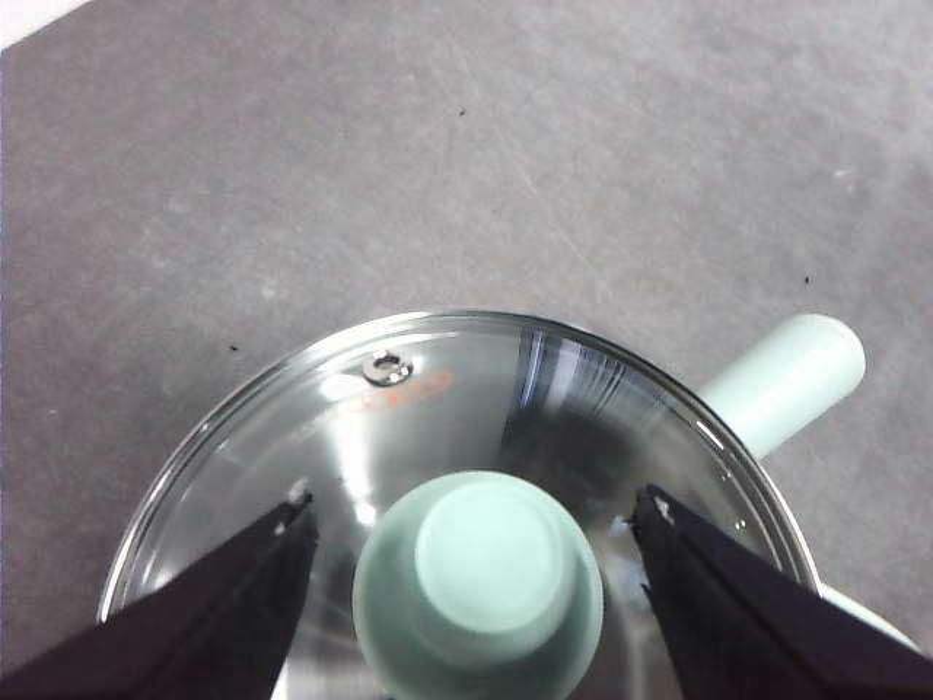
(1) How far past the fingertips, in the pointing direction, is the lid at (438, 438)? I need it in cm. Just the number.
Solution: 5.9
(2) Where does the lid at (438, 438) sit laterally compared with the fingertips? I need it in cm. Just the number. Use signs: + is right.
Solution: -1.2
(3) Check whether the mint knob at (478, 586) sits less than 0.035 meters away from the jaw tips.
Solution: yes
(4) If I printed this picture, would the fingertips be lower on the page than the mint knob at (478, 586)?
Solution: no
